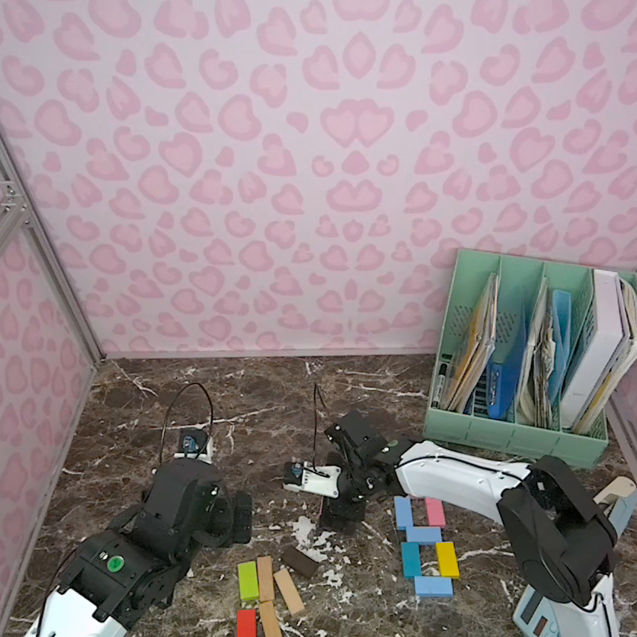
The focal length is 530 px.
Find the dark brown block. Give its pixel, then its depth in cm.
(292, 557), 91.5 cm
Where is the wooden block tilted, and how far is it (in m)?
(291, 594), 0.871 m
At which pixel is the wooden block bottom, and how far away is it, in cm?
(270, 620), 85.0 cm
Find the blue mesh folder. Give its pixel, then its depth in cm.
(502, 368), 119.9 cm
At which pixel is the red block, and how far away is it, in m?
(247, 620), 0.853 m
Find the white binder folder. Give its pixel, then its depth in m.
(615, 335), 0.890 m
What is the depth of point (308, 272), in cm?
111.4
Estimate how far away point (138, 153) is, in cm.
92.3
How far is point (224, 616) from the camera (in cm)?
86.4
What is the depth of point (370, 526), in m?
0.963
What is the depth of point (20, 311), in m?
0.997
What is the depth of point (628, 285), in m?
0.975
